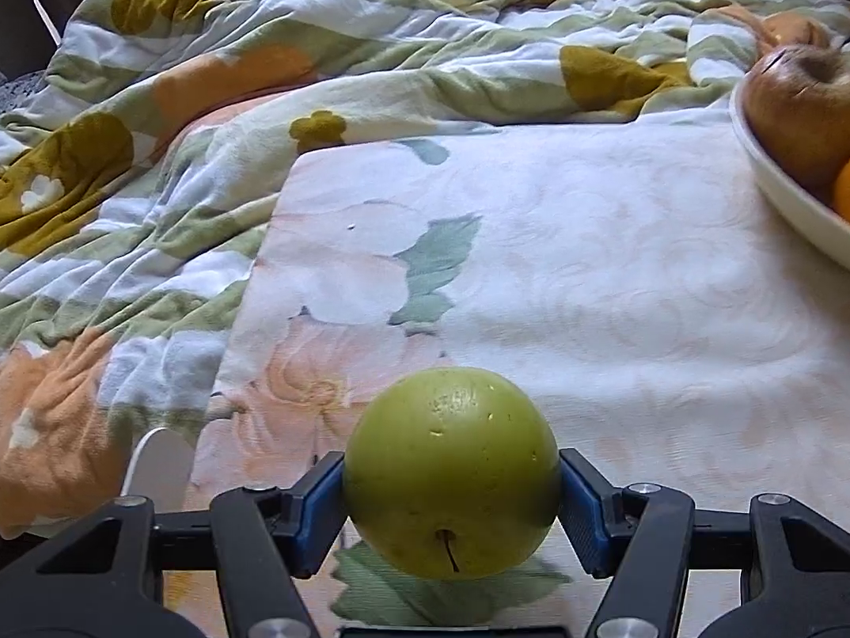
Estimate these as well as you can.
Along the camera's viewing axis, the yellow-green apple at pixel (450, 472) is 11.7 centimetres out.
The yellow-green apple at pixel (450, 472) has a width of 4.8 centimetres.
